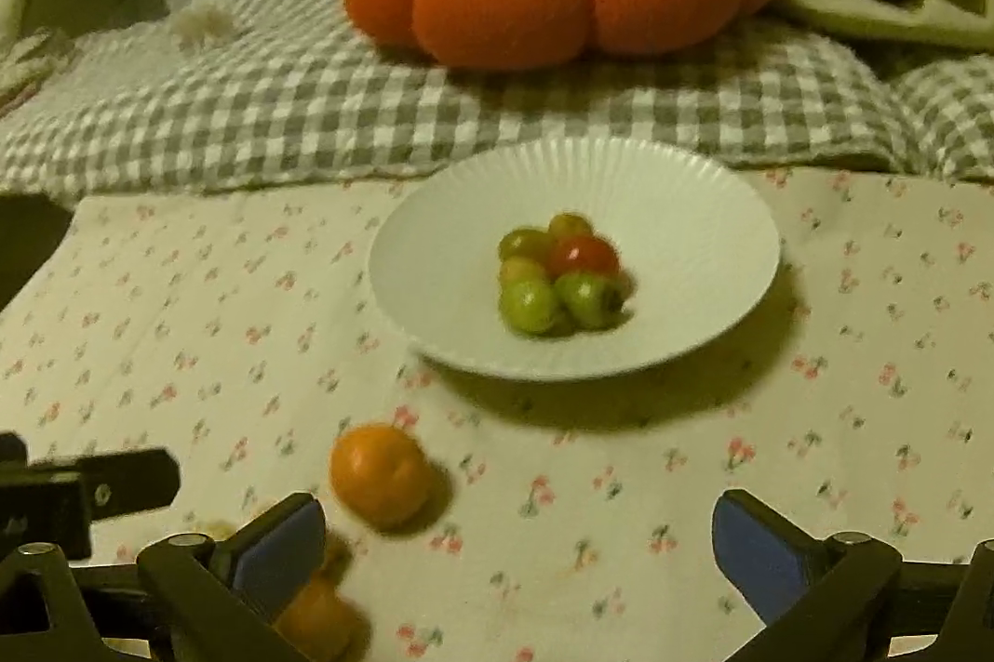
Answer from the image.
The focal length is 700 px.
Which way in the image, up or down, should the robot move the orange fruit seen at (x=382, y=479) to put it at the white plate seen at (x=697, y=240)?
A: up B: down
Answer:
A
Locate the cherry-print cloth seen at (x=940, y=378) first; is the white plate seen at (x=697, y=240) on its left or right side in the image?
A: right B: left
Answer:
B
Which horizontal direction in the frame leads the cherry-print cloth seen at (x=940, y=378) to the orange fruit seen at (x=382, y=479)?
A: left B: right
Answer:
A
